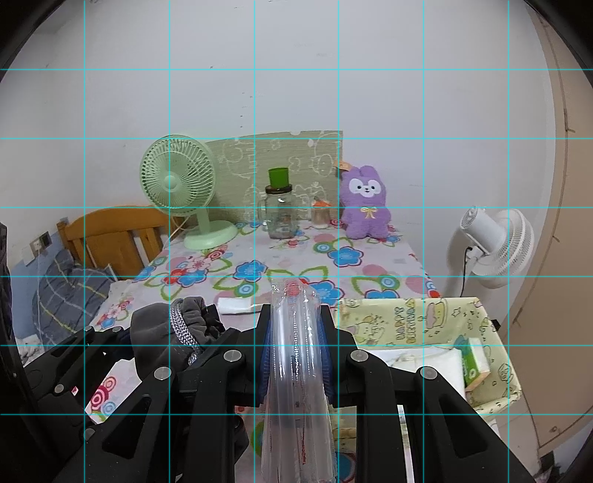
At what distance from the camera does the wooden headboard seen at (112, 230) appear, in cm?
77.9 cm
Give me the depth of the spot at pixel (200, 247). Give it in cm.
61.4 cm
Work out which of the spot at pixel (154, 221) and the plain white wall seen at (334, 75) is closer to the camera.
the plain white wall seen at (334, 75)
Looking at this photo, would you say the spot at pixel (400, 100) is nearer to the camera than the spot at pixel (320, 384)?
no
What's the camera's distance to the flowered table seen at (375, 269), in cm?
47.2 cm
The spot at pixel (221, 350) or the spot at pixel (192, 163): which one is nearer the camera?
the spot at pixel (221, 350)
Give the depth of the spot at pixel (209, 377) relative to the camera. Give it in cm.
6.6 cm
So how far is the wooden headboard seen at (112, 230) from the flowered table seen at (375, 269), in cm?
105.0 cm
